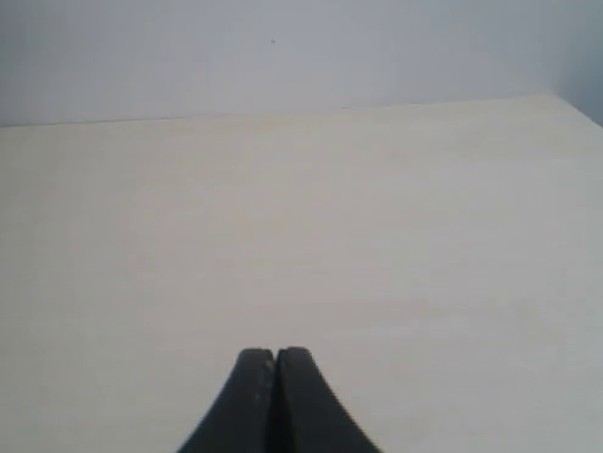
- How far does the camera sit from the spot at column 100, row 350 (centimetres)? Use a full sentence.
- Seen from the camera, the spot at column 100, row 350 lies at a depth of 37.3 centimetres.
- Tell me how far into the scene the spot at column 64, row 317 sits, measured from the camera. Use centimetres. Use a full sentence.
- The spot at column 64, row 317 lies at roughly 39.6 centimetres from the camera.
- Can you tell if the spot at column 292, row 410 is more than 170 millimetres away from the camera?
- No
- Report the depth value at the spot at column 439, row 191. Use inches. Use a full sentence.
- The distance from the camera to the spot at column 439, row 191 is 21.7 inches.
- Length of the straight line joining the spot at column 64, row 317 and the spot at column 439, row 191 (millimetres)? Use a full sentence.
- The straight-line distance between the spot at column 64, row 317 and the spot at column 439, row 191 is 334 millimetres.
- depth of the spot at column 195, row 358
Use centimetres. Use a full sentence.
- The camera sees the spot at column 195, row 358 at a depth of 37.0 centimetres.
